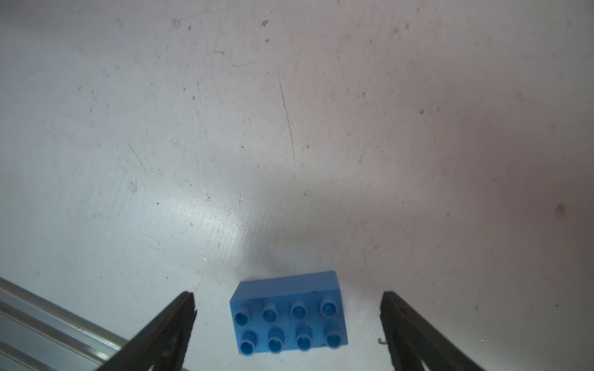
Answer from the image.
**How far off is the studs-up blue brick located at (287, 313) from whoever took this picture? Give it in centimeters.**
11.4 centimeters

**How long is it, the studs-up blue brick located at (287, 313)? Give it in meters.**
0.060 meters

